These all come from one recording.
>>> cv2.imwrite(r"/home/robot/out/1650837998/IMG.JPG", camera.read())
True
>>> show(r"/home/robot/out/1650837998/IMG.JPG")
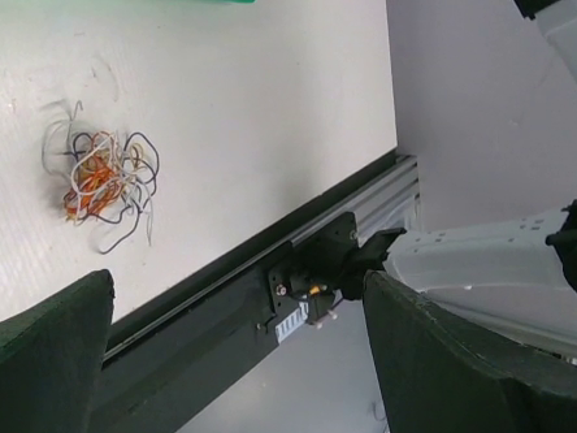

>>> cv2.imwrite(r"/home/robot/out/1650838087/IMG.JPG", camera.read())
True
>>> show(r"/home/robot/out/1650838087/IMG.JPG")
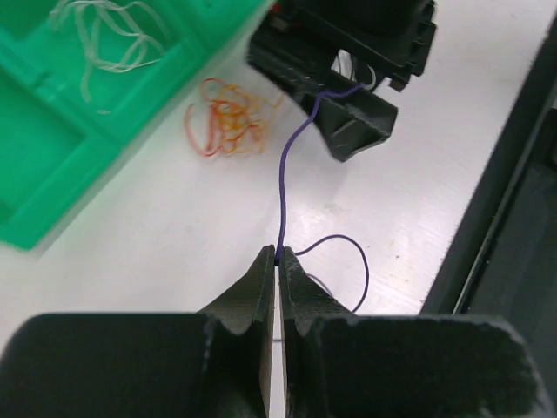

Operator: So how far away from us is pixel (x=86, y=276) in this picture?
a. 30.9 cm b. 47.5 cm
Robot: a. 30.9 cm
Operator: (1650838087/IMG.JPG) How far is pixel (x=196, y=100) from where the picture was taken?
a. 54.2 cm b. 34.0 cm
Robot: b. 34.0 cm
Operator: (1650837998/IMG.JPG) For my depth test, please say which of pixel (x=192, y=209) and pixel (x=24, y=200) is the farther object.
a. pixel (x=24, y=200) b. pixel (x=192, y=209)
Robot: b. pixel (x=192, y=209)
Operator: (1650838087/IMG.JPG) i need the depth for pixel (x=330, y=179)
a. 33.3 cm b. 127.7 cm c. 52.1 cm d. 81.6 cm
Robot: a. 33.3 cm
